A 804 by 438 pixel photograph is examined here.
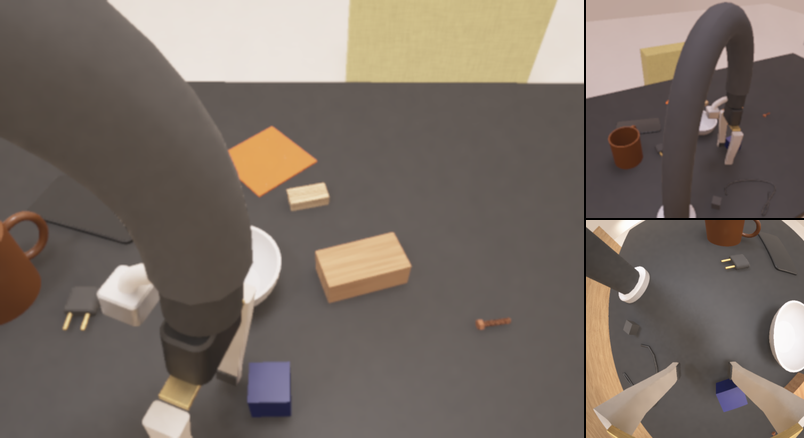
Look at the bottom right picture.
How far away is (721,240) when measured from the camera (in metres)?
0.15

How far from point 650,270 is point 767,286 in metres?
0.25

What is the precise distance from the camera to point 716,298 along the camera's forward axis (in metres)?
0.16

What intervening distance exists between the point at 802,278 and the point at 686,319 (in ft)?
0.99

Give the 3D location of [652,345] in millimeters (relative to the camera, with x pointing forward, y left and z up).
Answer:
(175, 79, -30)

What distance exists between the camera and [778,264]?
0.429 feet

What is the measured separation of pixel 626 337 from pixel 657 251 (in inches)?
9.14

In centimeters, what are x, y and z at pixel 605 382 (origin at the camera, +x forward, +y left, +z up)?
(21.9, 31.7, -18.4)

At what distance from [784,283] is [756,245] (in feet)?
0.39

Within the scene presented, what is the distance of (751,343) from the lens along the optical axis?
5.59 inches

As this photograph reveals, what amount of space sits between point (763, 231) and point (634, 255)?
1.346 ft

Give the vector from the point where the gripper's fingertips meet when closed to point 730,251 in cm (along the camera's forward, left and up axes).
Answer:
(3.0, -6.2, 22.7)

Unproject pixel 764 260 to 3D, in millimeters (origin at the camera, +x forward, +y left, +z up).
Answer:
(146, -147, 151)

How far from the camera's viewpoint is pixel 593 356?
20.9 cm

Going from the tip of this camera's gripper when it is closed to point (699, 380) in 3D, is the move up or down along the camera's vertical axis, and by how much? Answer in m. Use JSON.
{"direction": "down", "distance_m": 0.029}

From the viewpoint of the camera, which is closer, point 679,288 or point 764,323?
point 764,323

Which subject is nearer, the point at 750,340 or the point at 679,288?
the point at 750,340

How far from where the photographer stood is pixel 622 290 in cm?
16.0

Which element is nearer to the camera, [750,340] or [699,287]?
[750,340]

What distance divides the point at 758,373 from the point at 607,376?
44.7 centimetres

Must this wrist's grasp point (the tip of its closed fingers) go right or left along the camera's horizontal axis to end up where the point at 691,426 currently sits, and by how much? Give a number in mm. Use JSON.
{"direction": "left", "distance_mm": 26}

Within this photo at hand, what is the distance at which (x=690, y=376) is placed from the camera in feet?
0.51

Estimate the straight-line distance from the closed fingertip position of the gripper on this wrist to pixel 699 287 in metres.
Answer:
0.14

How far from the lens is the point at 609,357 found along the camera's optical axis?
281 millimetres

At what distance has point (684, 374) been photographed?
15.9cm
